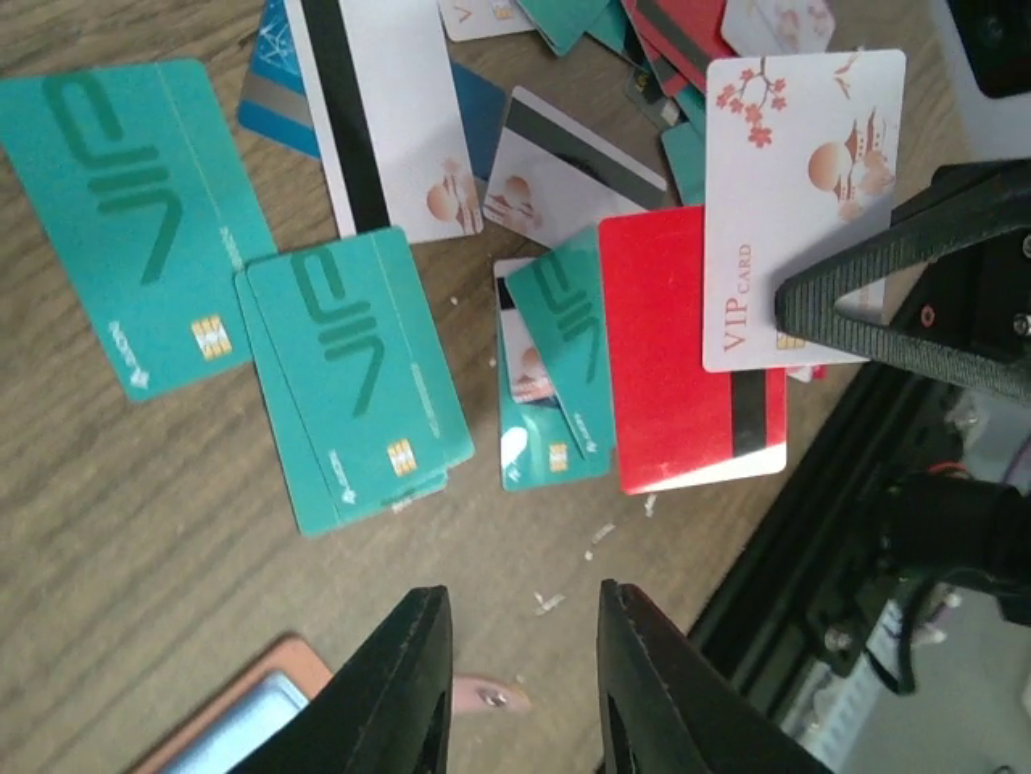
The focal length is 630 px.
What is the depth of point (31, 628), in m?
0.164
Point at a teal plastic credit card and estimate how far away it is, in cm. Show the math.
Position in the image: (348, 355)
Opposite edges: (318, 247), (391, 504)
Span in pixels = sqrt((391 - 318)**2 + (504 - 247)**2) = 267 px
Physical span ~ 8.9 cm
Depth = focal length * physical span / span in pixels = 630 * 8.9 / 267 = 21.0 cm
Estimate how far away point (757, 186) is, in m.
0.175
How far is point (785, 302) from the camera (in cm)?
17.8
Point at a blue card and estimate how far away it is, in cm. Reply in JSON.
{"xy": [274, 104], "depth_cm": 19.2}
